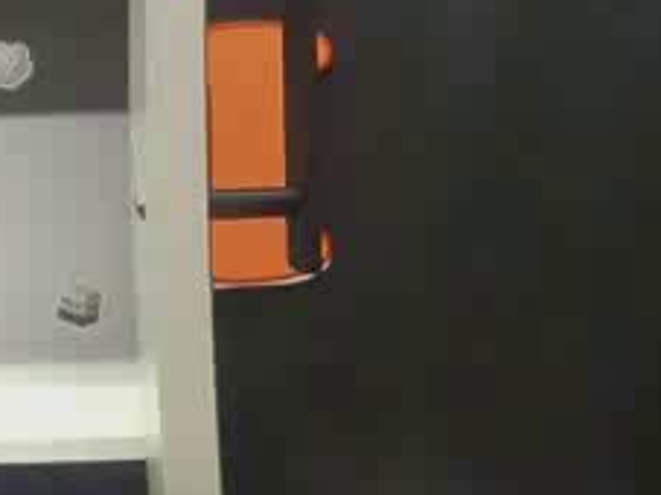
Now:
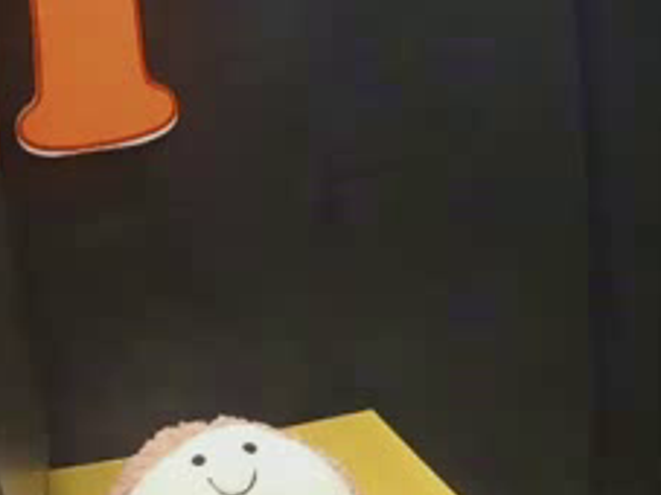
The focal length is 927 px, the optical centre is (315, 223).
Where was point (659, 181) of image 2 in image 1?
out of view
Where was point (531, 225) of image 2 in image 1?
[640, 373]
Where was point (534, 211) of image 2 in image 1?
[644, 359]
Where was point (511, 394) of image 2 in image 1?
out of view
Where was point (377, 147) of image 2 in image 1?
[509, 294]
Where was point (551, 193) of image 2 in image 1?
out of view
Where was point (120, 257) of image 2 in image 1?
[267, 383]
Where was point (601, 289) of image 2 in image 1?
out of view
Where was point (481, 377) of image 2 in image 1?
out of view
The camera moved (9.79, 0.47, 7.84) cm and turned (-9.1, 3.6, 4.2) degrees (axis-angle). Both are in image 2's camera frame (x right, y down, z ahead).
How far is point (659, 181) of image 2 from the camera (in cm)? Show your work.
Match in image 1: out of view, so can't triangulate
Depth ≈ 104.5 cm
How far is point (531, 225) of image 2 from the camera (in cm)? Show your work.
Match in image 1: (640, 373)
Lens distortion: too large to triangulate
Depth ≈ 111.7 cm
